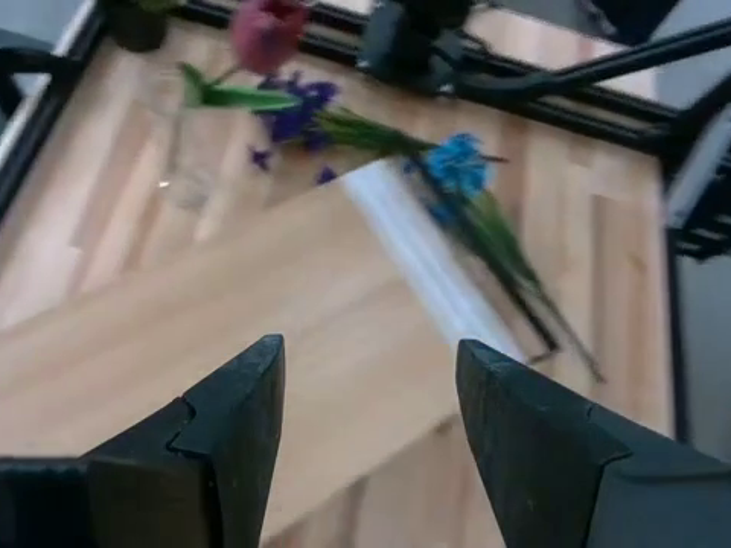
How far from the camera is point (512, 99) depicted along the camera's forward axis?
2.090ft

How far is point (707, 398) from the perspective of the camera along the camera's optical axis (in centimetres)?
153.0

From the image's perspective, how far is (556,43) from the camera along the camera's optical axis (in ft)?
2.368

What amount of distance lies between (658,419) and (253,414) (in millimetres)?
585

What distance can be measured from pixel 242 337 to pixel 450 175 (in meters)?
0.293

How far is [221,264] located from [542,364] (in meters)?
0.361

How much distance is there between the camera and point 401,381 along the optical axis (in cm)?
34.4

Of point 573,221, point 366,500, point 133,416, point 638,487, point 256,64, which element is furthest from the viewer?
point 573,221

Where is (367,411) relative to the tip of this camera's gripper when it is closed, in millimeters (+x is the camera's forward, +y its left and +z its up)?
(221, 2, -73)

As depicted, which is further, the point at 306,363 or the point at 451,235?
the point at 451,235

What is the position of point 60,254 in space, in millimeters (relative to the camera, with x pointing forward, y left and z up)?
(464, 301, 19)

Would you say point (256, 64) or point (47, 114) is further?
point (47, 114)

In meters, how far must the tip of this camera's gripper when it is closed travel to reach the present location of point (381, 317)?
0.248

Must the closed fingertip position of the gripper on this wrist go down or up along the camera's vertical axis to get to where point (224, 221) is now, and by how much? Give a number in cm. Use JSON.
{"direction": "up", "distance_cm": 7.5}

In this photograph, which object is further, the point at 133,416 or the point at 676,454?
the point at 133,416

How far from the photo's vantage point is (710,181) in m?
0.707

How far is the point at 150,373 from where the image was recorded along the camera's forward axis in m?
0.308

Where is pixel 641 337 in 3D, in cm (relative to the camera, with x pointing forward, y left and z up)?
(57.4, -31.1, -7.2)

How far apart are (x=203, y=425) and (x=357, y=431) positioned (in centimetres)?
27.4

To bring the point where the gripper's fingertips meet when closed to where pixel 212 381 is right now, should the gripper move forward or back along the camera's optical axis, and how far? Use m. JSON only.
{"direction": "back", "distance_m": 0.030}

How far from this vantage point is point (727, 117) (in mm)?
588

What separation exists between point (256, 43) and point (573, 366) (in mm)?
458

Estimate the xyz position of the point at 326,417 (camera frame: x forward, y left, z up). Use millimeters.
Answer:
(323, 26, -95)

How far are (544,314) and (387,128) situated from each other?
277mm

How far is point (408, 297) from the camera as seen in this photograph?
36.8cm

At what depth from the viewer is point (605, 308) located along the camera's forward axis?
577 millimetres

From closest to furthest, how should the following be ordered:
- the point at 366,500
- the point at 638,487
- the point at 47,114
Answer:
the point at 638,487
the point at 366,500
the point at 47,114
